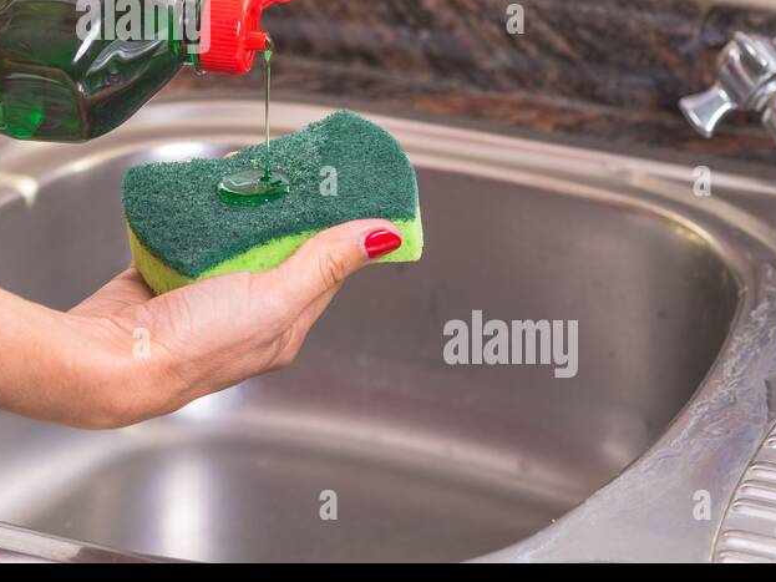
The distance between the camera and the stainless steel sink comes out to 1.37 m.
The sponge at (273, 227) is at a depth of 1.10 m.
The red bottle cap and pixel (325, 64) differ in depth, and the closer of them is the red bottle cap.
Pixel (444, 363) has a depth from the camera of 1.35 m.
